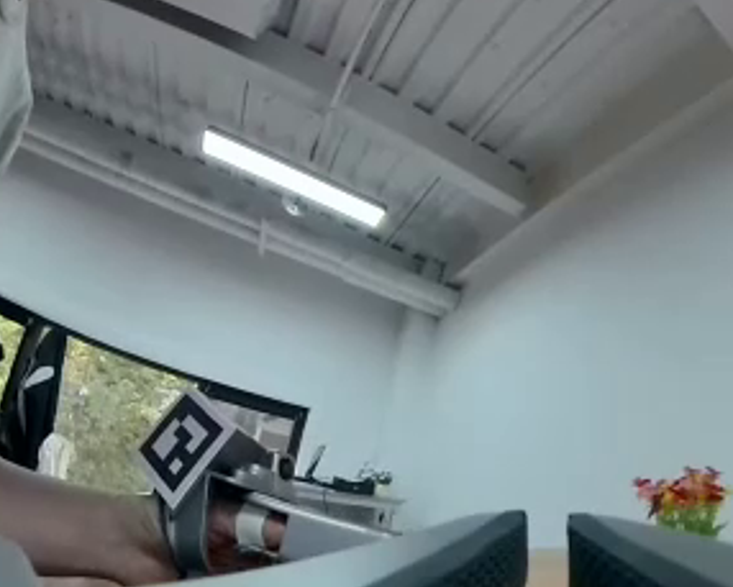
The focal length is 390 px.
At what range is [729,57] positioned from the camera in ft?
3.535

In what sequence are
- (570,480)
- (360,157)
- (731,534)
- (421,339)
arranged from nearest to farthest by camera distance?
1. (731,534)
2. (570,480)
3. (360,157)
4. (421,339)

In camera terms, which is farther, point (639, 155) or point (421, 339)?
point (421, 339)

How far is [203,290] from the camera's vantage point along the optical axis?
3.725m

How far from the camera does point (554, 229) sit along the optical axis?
2259 mm

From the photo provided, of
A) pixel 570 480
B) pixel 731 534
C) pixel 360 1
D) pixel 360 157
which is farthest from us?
pixel 360 157

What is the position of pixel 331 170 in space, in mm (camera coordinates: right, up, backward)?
(-309, 984, -3249)

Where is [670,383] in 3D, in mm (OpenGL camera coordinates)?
(1097, -340, -1096)

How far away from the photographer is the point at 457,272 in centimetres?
344.5

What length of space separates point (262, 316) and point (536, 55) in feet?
10.032

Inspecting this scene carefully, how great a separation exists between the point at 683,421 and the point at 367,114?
2293mm

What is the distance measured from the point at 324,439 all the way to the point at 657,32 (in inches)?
152.97

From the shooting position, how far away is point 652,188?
4.900 ft

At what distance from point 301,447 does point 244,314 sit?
1.283 meters

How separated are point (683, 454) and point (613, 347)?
2.006ft

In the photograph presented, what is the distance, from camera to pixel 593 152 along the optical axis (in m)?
1.922

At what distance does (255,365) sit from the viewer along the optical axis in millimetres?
3661

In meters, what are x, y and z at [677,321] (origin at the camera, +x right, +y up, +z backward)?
(1.175, -0.099, -1.147)

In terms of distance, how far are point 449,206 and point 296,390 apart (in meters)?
2.131

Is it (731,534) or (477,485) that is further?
(477,485)

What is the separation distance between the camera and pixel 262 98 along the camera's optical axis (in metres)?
2.676

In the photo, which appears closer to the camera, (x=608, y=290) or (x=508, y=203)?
(x=608, y=290)

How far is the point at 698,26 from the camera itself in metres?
1.195
